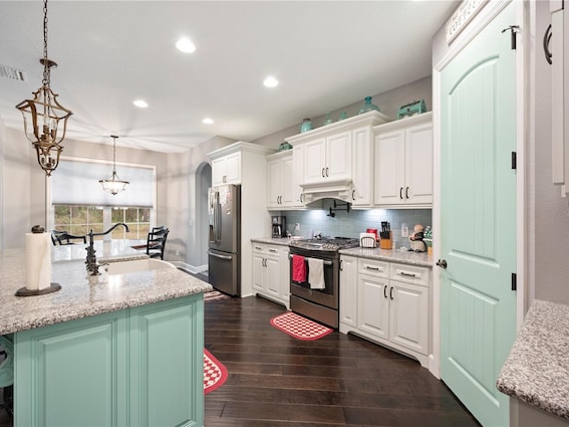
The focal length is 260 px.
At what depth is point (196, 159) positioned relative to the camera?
18.4ft

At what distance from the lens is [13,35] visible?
6.89 feet

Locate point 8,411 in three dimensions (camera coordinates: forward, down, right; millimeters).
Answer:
(1427, 1125, -1574)

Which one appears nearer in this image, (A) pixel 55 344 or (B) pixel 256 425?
(A) pixel 55 344

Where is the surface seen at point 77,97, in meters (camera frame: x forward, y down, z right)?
(3.25, -1.48, -2.66)

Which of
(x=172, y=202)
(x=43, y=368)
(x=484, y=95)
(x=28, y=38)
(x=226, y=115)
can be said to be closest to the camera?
(x=43, y=368)

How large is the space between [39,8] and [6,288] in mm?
1988

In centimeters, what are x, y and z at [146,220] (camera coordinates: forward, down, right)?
(610, 17, -333)

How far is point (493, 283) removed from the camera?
5.01 ft

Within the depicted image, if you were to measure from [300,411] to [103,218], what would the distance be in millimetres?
5605

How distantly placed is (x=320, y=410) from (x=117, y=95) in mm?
3964

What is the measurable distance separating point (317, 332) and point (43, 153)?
2.87 meters

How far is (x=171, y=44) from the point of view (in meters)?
2.26

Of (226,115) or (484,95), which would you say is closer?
(484,95)

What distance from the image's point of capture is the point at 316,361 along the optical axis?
2353 millimetres

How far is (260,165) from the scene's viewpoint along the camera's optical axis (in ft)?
14.4

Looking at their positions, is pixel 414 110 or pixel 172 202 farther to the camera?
pixel 172 202

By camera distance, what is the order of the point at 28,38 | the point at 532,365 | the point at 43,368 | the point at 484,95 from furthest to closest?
the point at 28,38
the point at 484,95
the point at 43,368
the point at 532,365

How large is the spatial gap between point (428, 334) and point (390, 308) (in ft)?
1.15

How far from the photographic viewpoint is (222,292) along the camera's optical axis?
14.3ft

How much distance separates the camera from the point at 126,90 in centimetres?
309

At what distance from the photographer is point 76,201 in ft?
16.7

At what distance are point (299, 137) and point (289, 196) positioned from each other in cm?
93
